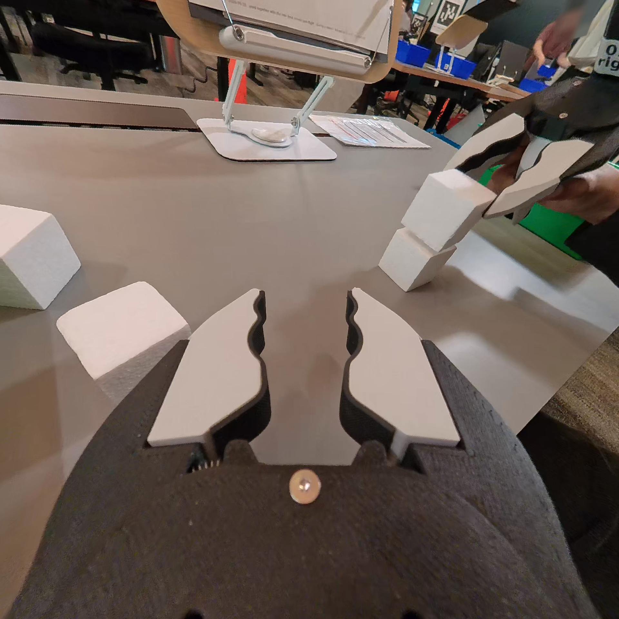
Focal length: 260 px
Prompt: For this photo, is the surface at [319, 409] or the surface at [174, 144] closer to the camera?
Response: The surface at [319, 409]

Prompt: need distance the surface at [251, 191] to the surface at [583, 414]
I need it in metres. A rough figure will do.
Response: 1.61 m

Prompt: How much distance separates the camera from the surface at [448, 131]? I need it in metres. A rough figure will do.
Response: 2.80 m

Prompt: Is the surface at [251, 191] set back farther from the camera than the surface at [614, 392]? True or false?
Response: False

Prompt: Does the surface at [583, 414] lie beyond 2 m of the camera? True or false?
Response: False

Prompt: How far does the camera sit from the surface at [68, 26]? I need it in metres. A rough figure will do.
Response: 1.25 m

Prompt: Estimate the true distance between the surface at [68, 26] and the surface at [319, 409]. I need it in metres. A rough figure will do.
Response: 2.13 m

